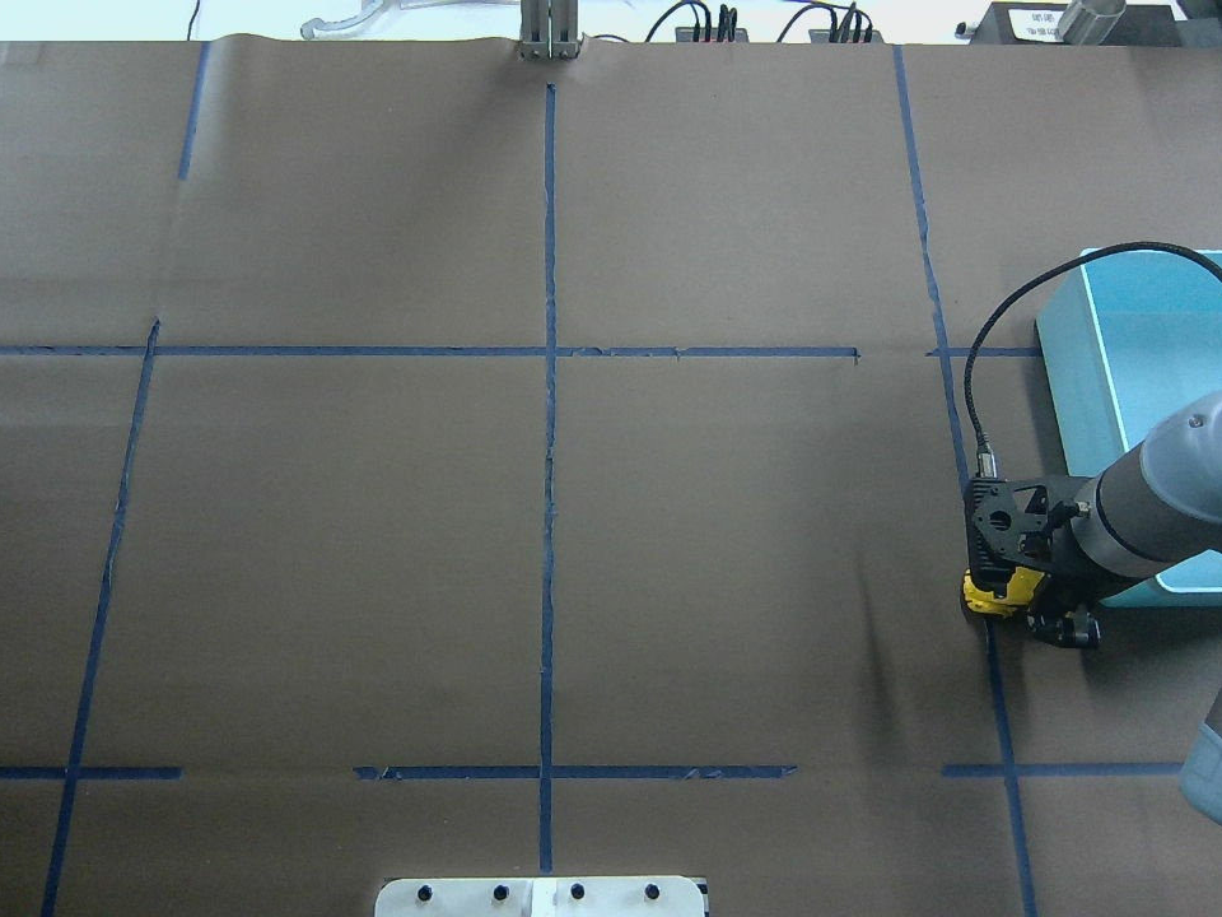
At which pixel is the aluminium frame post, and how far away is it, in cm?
(549, 29), 99.3 cm
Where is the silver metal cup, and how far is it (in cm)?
(1081, 22), 107.5 cm
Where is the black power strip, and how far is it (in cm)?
(854, 29), 113.1 cm
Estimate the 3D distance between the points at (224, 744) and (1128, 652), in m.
0.80
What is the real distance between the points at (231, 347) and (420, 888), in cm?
53.8
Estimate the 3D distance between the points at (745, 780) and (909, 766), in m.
0.14
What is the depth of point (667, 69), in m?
1.03
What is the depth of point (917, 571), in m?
0.82
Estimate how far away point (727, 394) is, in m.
0.89
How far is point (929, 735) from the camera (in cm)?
77.0
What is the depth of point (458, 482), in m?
0.85
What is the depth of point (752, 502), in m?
0.84
